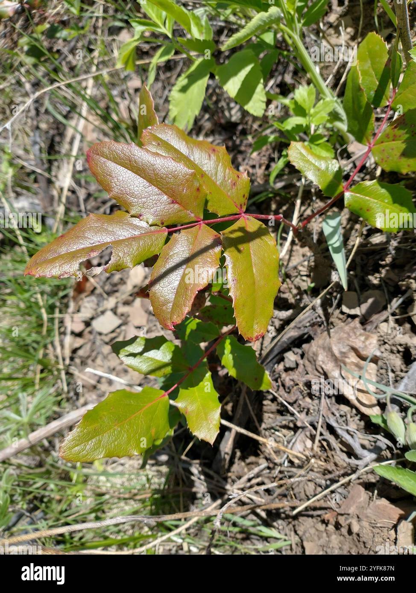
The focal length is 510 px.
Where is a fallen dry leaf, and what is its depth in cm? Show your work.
Position in the image: (347, 355)
Edge pixels: (325, 332), (373, 413)
Span in pixels = sqrt((373 - 325)^2 + (413 - 332)^2) = 94 px
Actual span ≈ 4.4 cm
Depth = focal length * actual span / span in pixels = 510 * 4.4 / 94 = 23.9 cm
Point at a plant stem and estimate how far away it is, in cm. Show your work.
Position in the image: (234, 218)
Edge pixels: (167, 230), (289, 220)
Span in pixels = sqrt((289 - 167)^2 + (230 - 220)^2) = 122 px
Actual span ≈ 4.7 cm
Depth = focal length * actual span / span in pixels = 510 * 4.7 / 122 = 19.6 cm
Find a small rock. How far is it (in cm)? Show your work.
Position in the image: (382, 513)
Edge pixels: (361, 513), (403, 514)
Span in pixels = sqrt((403 - 361)^2 + (514 - 513)^2) = 42 px
Actual span ≈ 1.8 cm
Depth = focal length * actual span / span in pixels = 510 * 1.8 / 42 = 21.9 cm
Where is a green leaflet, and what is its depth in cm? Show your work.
Position in the image: (93, 243)
Edge pixels: (27, 264), (165, 229)
Span in pixels = sqrt((165 - 27)^2 + (264 - 229)^2) = 142 px
Actual span ≈ 5.1 cm
Depth = focal length * actual span / span in pixels = 510 * 5.1 / 142 = 18.3 cm
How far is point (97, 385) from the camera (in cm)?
33.7
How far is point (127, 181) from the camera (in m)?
0.186
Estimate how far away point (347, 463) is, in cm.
23.3
